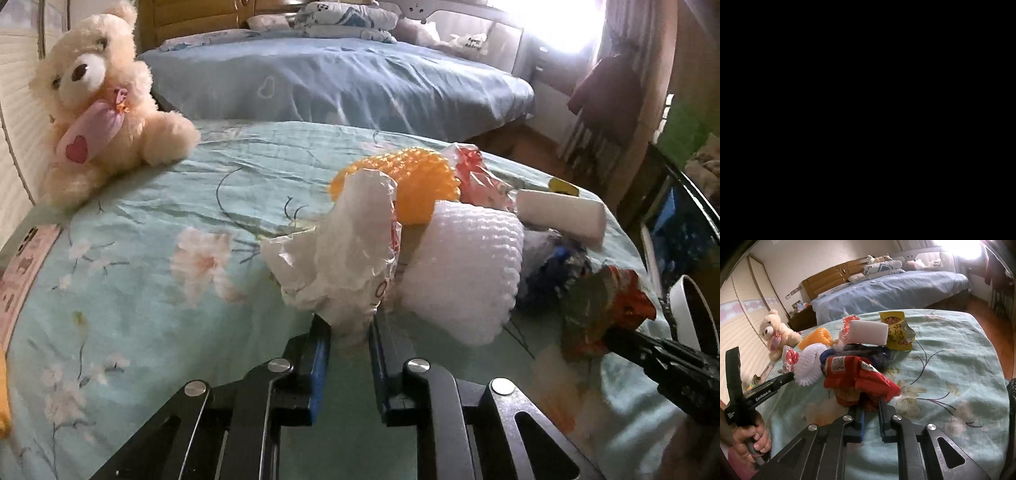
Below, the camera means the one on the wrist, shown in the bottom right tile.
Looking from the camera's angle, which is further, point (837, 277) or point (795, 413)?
point (837, 277)

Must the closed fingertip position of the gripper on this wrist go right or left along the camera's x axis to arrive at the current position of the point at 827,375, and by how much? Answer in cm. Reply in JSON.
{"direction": "left", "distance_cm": 4.4}

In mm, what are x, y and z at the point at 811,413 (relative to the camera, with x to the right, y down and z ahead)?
(-93, 74, 152)

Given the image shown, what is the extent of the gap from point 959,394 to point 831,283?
100.82 inches

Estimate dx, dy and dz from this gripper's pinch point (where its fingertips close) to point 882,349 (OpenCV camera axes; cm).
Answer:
(1.5, -6.0, 2.4)

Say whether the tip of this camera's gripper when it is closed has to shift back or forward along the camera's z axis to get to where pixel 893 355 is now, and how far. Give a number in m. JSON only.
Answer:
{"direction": "forward", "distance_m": 0.051}

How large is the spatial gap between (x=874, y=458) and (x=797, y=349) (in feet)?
1.37

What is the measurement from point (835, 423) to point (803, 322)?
2.23 meters

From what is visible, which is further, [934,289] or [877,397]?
[934,289]

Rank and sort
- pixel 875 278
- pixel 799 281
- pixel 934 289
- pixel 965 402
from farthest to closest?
1. pixel 799 281
2. pixel 875 278
3. pixel 934 289
4. pixel 965 402

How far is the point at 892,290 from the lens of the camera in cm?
47.3

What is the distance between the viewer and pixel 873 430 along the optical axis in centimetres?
11.3

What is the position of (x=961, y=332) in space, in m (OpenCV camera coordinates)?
(0.174, -0.065, 0.159)

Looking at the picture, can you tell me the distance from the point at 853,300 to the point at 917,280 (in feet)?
1.46

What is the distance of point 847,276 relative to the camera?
1825 millimetres

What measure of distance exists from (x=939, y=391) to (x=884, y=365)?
0.289 ft

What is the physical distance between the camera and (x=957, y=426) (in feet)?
0.27

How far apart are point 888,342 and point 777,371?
391mm

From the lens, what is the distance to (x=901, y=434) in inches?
2.42

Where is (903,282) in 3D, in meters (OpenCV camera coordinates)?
(0.188, -0.477, 0.492)

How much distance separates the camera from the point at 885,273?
122.7 cm

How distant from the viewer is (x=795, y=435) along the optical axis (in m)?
0.13

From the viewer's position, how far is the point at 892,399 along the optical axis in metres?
0.13

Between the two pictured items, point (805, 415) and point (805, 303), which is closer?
point (805, 415)

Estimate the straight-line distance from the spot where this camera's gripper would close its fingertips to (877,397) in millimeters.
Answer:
23

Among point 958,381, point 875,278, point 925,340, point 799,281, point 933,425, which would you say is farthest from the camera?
point 799,281

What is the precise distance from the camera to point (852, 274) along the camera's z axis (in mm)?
1847
